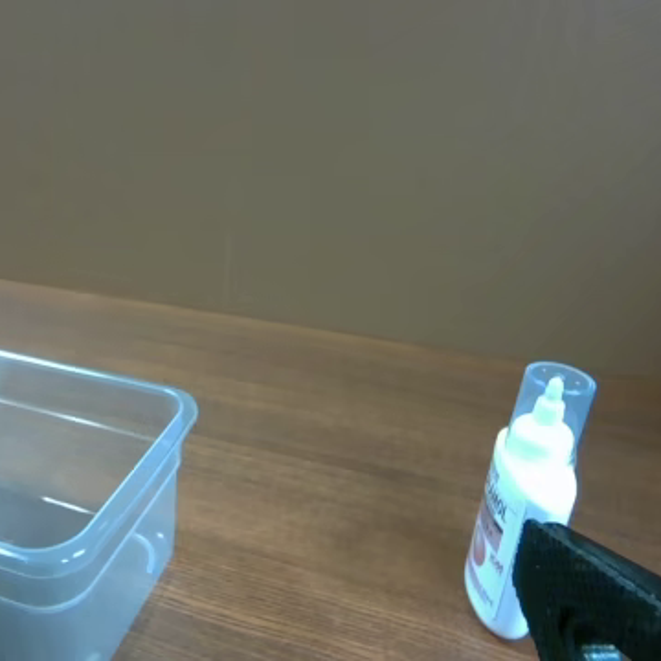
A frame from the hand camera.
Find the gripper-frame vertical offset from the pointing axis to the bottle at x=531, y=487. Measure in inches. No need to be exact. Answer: 4 in down.
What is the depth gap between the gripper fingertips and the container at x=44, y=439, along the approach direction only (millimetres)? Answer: ~223 mm.
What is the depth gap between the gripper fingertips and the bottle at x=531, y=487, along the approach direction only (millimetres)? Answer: ~142 mm.
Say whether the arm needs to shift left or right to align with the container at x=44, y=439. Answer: Left.
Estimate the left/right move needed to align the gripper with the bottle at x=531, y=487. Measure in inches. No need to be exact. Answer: 5 in right.
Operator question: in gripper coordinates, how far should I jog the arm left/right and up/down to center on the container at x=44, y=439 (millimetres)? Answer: 122 mm left and 137 mm down.
